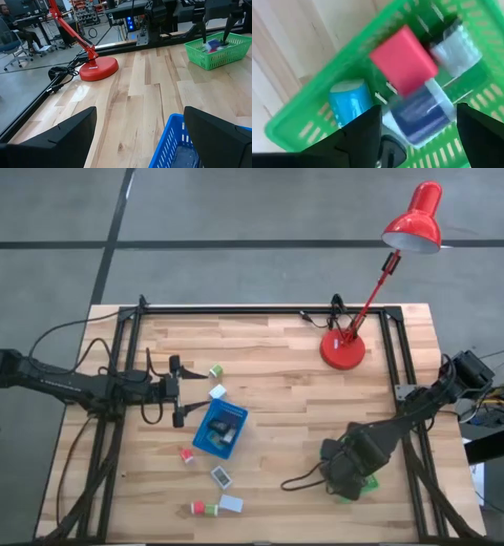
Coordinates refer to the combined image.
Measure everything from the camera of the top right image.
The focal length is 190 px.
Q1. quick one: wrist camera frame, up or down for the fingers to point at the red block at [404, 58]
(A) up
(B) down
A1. A

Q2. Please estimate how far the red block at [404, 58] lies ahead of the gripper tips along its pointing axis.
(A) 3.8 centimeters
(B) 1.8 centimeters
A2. B

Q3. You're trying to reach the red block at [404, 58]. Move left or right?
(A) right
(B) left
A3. B

